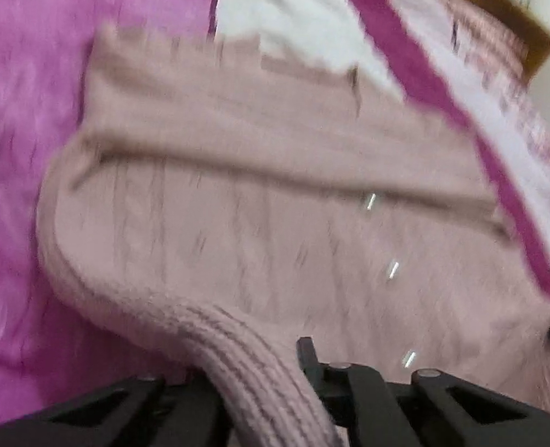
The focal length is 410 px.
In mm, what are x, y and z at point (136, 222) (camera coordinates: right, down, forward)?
(-79, -1, 224)

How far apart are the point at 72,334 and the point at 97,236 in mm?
56

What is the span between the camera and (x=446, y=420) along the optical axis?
0.07 metres

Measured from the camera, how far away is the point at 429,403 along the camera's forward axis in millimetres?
80

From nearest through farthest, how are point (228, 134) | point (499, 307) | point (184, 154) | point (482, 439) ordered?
point (482, 439) → point (184, 154) → point (228, 134) → point (499, 307)

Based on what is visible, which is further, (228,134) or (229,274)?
(228,134)

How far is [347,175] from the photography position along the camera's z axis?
0.32m

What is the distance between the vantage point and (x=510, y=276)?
1.220 feet

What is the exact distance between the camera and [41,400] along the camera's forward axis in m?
0.15

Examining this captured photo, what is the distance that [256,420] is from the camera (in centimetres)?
7.9

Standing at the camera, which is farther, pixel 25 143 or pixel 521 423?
pixel 25 143

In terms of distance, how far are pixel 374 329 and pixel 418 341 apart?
3.5cm

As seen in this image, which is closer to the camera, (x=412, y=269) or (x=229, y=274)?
(x=229, y=274)

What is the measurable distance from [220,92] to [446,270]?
24.2 centimetres

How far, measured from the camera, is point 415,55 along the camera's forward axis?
29.37 inches

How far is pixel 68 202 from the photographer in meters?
0.20

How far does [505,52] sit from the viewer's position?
44.37 inches

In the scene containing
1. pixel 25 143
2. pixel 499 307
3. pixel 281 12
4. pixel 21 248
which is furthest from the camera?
pixel 281 12

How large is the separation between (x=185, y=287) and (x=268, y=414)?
14.3 cm

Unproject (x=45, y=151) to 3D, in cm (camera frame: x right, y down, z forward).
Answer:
(-14.0, -4.6, 21.9)

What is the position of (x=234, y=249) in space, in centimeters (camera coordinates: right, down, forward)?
(-2.4, 1.6, 24.4)

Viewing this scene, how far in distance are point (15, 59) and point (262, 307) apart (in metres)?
0.26

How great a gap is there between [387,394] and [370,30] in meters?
0.77
